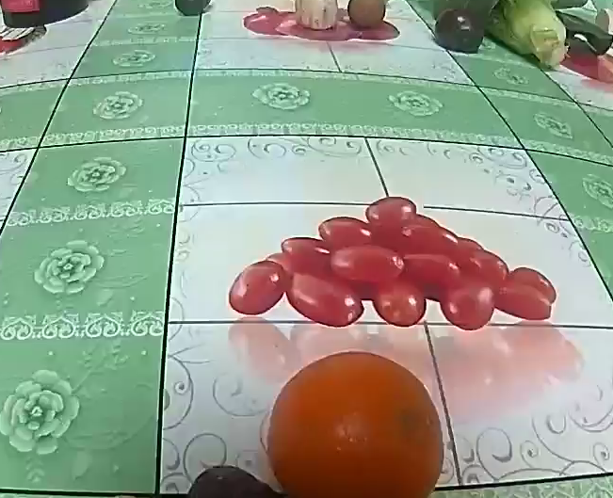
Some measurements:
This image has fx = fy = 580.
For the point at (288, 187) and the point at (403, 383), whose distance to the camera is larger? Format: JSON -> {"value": "point at (288, 187)"}
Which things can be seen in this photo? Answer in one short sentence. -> There is an orange, an ear of corn, and several dark or pale roundish items on a green and white tablecloth printed with red tomatoes.
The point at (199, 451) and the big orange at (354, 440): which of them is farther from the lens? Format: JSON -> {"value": "point at (199, 451)"}
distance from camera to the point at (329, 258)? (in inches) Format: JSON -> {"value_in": 6.5}
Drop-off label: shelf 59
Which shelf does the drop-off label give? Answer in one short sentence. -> The label gives shelf 59.
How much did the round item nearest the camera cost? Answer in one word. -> Unknown
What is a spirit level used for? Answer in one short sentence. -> It is used to check whether a surface is perfectly horizontal or vertical.
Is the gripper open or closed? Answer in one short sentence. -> I can't tell, because the gripper's jaws aren't clearly visible.
